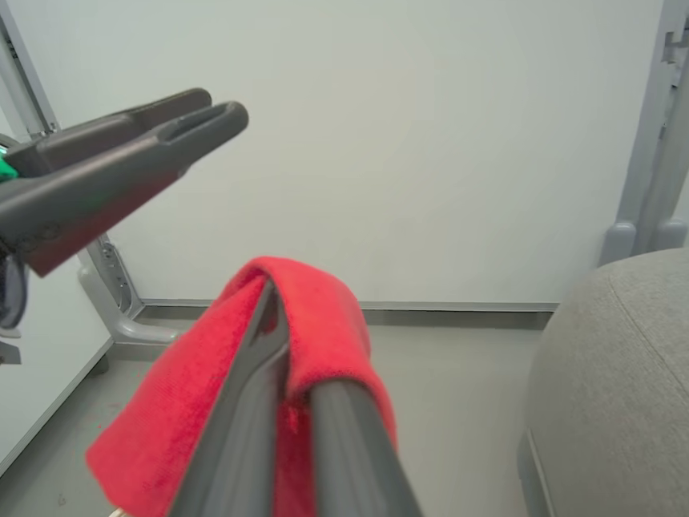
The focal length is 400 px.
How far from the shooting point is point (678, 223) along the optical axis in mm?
644

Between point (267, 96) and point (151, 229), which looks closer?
point (267, 96)

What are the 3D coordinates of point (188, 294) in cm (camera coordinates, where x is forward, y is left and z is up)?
(85.7, 35.5, -8.4)

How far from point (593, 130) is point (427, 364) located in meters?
0.447

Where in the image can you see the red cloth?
[320,319]

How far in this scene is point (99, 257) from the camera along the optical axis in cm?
78.3

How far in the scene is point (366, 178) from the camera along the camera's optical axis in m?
0.664

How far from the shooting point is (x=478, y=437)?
620 mm

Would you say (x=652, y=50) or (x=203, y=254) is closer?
(x=652, y=50)

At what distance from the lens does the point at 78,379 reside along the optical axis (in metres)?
0.688

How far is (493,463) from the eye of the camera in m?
0.586

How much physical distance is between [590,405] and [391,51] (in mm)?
480

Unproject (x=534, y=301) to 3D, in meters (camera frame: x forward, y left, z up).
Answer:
(0.754, -0.333, -0.077)

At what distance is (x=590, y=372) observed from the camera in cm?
35.8

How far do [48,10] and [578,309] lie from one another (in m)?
0.838

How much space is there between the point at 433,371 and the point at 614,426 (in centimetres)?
42.8

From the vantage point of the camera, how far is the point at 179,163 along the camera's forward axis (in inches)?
4.74
